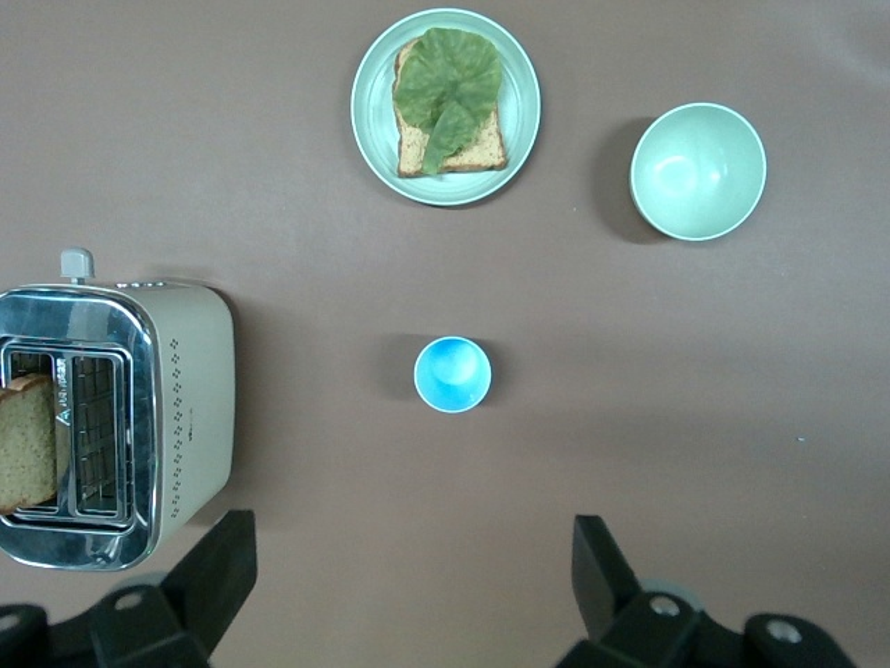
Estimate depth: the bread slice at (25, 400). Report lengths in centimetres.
43.3
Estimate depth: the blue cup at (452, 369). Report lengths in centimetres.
61.3
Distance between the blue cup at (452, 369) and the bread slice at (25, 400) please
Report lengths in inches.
15.4
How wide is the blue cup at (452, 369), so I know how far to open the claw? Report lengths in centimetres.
8.2
